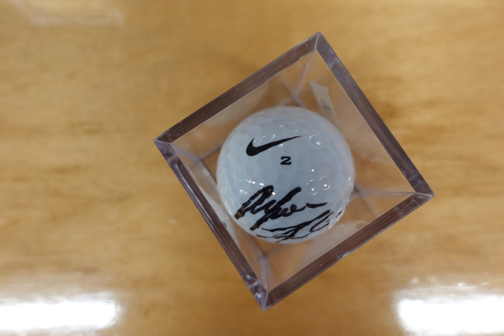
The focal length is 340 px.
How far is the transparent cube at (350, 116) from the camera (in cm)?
10.8
